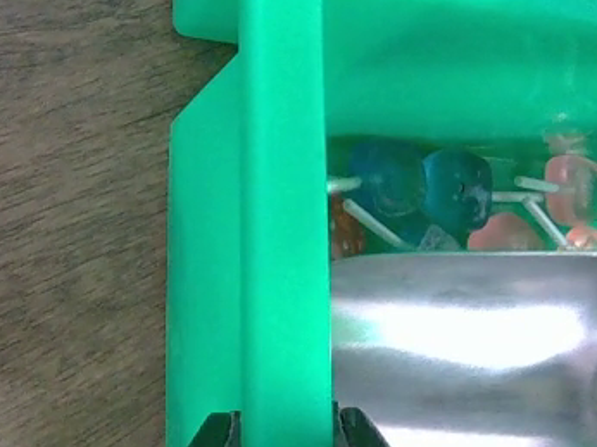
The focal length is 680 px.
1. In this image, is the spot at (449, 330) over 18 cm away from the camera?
no
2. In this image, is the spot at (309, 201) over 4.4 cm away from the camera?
yes
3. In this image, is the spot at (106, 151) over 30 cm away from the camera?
no
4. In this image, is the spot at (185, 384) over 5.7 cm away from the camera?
yes
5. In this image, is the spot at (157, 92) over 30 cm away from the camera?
no
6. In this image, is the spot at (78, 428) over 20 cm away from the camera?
no
